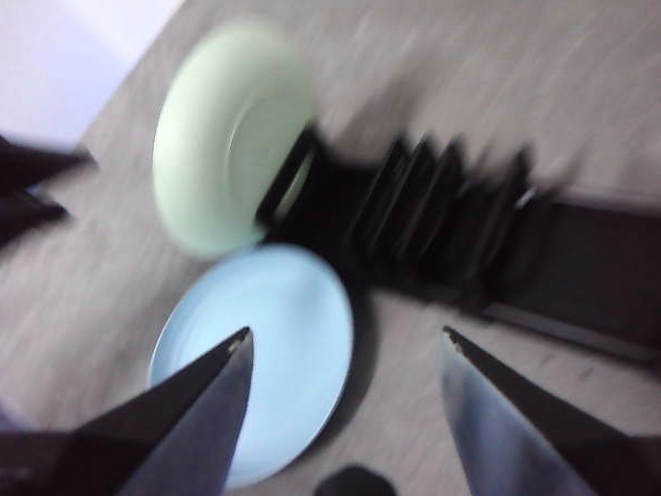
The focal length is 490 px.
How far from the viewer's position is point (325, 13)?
641 mm

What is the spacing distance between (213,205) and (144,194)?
0.321 metres

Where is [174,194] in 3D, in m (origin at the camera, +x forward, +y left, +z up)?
(0.344, 0.107, 0.037)

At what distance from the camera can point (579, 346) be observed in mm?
316

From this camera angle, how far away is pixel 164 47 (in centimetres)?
81.7

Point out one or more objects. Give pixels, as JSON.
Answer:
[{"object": "blue plate", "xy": [257, 361]}]

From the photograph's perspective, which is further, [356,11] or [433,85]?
[356,11]

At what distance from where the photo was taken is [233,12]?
761mm

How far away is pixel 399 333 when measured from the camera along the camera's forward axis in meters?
0.388

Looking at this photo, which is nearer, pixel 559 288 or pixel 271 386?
pixel 559 288

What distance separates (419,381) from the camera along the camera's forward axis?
14.23 inches

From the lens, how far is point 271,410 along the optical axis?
404 millimetres

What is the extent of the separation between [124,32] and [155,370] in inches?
24.33

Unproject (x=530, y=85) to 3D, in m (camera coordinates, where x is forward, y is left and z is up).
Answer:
(0.437, -0.178, 0.145)

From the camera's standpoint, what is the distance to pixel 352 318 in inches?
16.35

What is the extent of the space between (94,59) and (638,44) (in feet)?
2.519

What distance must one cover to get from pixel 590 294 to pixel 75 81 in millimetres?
811

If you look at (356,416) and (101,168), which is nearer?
(356,416)
